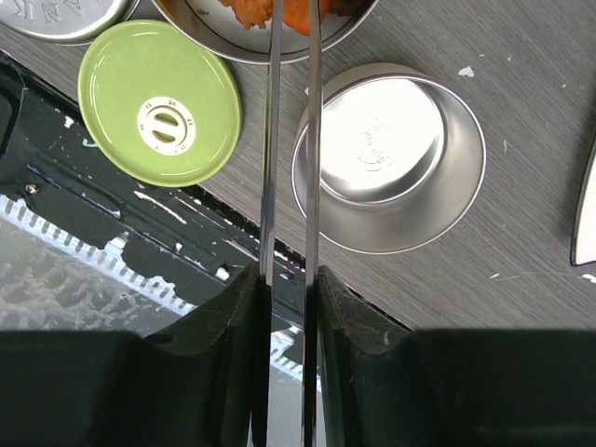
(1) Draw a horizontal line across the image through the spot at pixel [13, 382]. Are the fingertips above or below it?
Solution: above
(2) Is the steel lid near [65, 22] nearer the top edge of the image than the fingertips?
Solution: yes
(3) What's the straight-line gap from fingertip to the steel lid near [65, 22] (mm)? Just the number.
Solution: 222
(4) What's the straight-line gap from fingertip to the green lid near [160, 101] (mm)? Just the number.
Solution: 177
